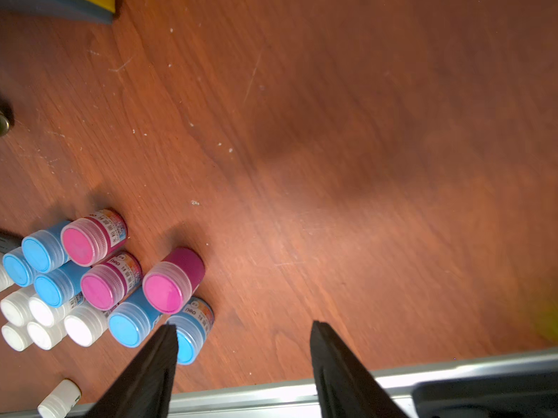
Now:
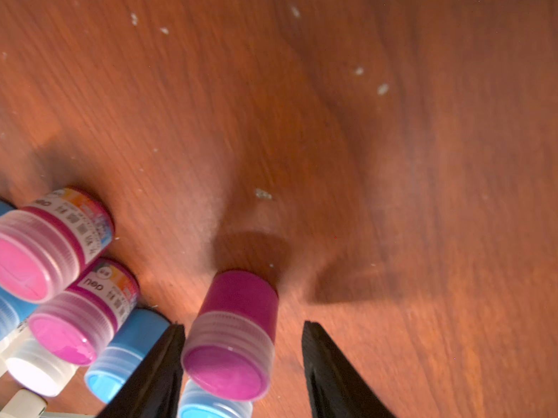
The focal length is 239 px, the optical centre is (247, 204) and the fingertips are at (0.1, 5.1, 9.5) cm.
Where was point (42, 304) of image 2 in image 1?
[88, 272]
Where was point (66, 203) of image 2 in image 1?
[103, 215]
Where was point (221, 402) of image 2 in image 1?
[184, 328]
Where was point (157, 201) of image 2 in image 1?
[147, 212]
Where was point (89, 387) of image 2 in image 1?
[112, 332]
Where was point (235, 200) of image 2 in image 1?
[182, 207]
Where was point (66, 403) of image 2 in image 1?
[95, 390]
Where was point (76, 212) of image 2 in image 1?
[107, 219]
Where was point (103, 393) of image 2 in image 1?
[121, 335]
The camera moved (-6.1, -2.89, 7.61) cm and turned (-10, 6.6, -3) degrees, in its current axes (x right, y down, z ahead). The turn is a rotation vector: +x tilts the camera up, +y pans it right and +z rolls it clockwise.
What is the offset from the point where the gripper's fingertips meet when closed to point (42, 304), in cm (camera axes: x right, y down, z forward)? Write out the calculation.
Same point in image 1: (88, 272)
Lens distortion: small
Corrected for the turn = (88, 272) rotated by (10, -6.6, 3) degrees = (48, 223)
Shift in y = 223 - 304 = -81 px
Pixels from centre = 223 - 204 = 19 px
Depth = (focal length * move down - pixels from centre * move ahead) / shift = (239 * (-2.89) - 19 * 7.61) / (-81) = (-690.71 - 144.59) / (-81) = -835.3 / (-81) = 10.3 cm
Right of the camera ≈ -8.9 cm
Down from the camera ≈ 4.1 cm
From the fingertips = (right, down, depth) - fingertips = (-8.9, 4.1, 10.3) - (0.1, 5.1, 9.5) = (-9.0, -1.0, 0.8) cm
Is that point where the fingertips would close? no
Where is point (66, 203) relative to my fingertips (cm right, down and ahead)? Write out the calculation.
Same point in image 1: (103, 215)
Lens distortion: small
Corrected for the turn = (103, 215) rotated by (10, -6.6, 3) degrees = (61, 163)
Shift in y = 163 - 203 = -40 px
Pixels from centre = 163 - 204 = -41 px
Depth = (focal length * move down - pixels from centre * move ahead) / shift = (239 * (-2.89) - (-41) * 7.61) / (-40) = (-690.71 - (-312.01)) / (-40) = -378.7 / (-40) = 9.5 cm
Right of the camera = (x - centre x) * depth / focal length = (66 - 247) * 9.5 / 239 = -7.2 cm
Down from the camera = (y - centre y) * depth / focal length = (203 - 204) * 9.5 / 239 = 0.0 cm
From the fingertips = (right, down, depth) - fingertips = (-7.2, 0.0, 9.5) - (0.1, 5.1, 9.5) = (-7.3, -5.1, 0.0) cm
Is that point where the fingertips would close? no
